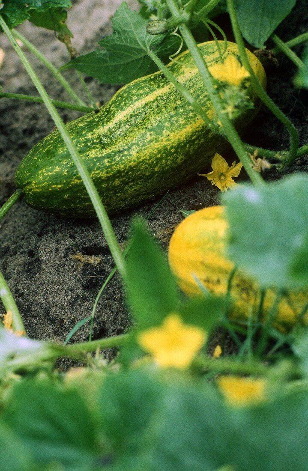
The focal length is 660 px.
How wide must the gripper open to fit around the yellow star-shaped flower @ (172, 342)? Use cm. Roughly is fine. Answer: 4 centimetres
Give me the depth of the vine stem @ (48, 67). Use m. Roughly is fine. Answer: 0.78 metres
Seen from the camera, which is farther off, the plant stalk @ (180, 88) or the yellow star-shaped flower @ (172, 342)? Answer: the plant stalk
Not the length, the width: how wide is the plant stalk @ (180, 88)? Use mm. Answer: 6 millimetres
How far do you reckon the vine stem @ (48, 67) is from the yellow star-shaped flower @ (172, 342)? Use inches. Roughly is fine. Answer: 20 inches
